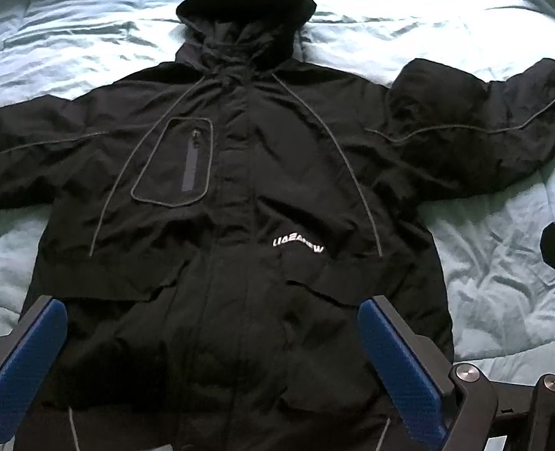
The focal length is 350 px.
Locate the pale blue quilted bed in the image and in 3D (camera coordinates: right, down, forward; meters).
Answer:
(508,263), at (0.337, 0.061, 0.429)

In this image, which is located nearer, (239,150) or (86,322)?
(86,322)

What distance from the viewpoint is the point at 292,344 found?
311mm

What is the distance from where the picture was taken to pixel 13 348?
0.072 m

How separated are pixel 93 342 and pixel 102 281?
9.0 centimetres

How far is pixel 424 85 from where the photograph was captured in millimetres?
471

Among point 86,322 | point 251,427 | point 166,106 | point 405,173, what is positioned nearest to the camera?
point 251,427

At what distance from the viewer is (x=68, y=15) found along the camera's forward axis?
0.653 metres

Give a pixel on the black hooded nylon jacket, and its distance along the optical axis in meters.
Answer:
(223, 218), 0.433 meters

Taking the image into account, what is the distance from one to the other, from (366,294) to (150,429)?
27.2 centimetres

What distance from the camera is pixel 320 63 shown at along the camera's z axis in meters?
0.602

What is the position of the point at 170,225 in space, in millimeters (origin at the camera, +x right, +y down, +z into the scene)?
(-130, 1, 415)

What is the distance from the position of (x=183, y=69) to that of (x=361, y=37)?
1.200 ft

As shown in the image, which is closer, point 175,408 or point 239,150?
point 175,408

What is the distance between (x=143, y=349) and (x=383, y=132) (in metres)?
0.433

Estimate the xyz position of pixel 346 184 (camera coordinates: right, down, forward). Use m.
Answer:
(0.093, -0.053, 0.464)

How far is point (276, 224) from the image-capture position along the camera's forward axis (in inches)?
16.66

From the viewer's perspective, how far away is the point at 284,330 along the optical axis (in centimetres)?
31.6

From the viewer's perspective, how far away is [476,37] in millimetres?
567
